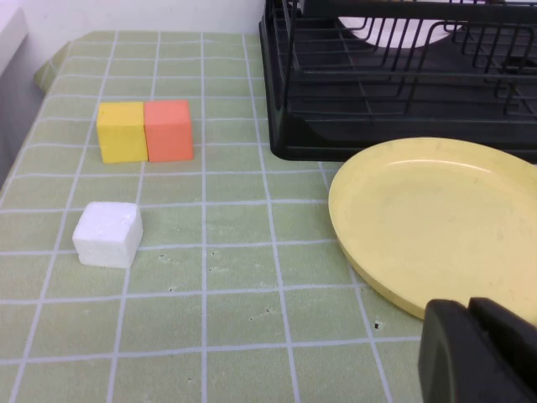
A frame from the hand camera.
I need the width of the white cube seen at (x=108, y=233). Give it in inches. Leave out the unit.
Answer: 1.7
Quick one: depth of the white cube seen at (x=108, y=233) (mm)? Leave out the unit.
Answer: 322
